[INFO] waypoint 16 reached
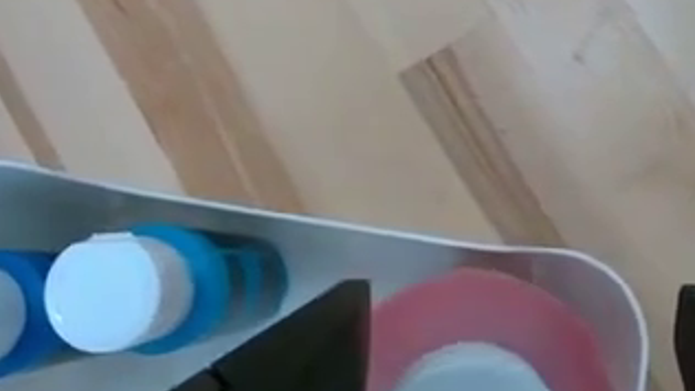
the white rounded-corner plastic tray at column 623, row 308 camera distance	17.2 centimetres.
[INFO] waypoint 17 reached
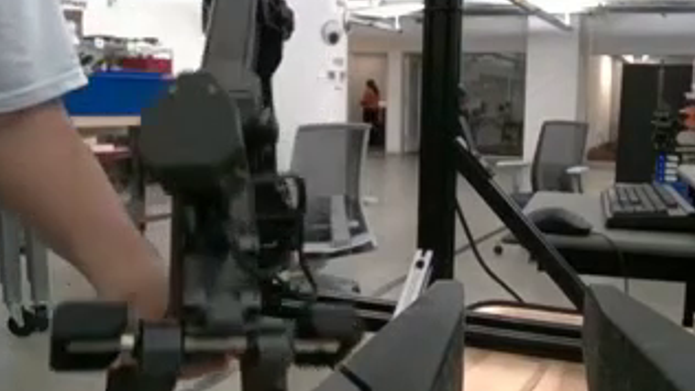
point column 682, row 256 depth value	103.1 centimetres.
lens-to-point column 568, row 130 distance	470.3 centimetres.
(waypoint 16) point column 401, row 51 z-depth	27.1 centimetres.
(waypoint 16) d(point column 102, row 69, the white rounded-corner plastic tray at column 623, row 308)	21.5 centimetres.
